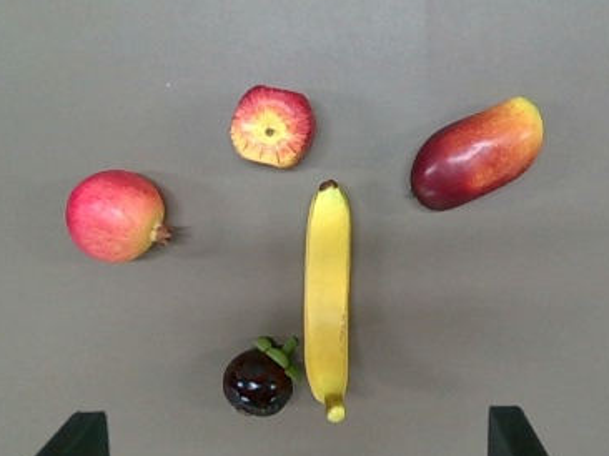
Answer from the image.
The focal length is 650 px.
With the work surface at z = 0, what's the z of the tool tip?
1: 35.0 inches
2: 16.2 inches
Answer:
2
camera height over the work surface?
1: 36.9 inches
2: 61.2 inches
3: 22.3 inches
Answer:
3
